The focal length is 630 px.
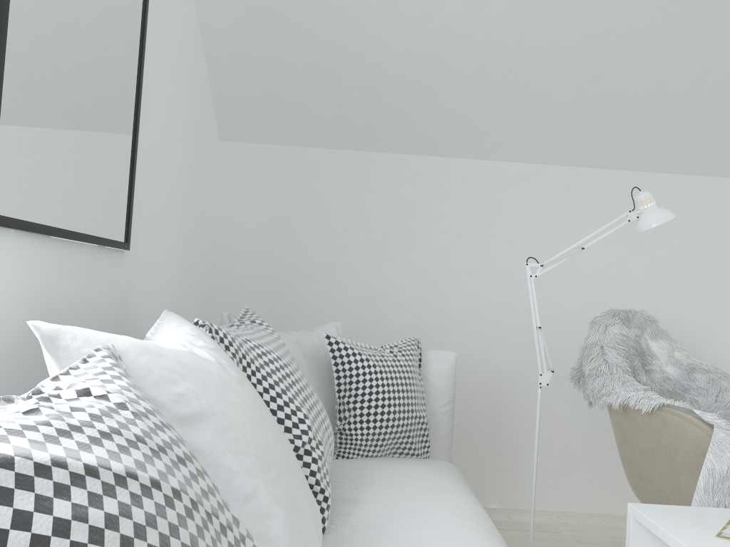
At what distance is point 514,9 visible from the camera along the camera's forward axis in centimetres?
233

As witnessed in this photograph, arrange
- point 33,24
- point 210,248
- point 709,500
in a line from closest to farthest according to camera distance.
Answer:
point 33,24, point 709,500, point 210,248

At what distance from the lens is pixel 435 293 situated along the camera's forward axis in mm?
2964

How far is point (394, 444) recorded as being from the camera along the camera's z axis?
2.01 meters

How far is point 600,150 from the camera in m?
2.91

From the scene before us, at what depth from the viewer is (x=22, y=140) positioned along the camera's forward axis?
118 cm

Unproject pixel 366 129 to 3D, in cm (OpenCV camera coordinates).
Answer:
(0, -65, 285)

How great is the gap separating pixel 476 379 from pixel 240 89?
1679 mm

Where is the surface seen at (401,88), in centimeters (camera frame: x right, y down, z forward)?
(15, -78, 265)

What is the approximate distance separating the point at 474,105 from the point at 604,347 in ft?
3.77

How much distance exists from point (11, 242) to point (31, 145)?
0.63 feet

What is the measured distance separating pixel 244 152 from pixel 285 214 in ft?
1.15

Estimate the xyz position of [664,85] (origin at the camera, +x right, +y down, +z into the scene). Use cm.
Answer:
(122, -77, 258)

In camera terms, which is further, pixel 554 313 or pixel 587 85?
pixel 554 313

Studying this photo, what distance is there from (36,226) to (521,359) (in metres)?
2.26

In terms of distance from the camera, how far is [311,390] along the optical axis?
1.52 m

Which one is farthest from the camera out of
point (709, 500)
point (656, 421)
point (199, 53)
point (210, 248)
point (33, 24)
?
point (210, 248)

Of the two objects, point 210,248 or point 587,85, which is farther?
point 210,248

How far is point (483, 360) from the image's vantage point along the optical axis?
2.96m

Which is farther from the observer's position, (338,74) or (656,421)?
(338,74)

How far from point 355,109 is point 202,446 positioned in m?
2.12

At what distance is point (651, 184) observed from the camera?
3011mm

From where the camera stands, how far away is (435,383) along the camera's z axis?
7.33 ft
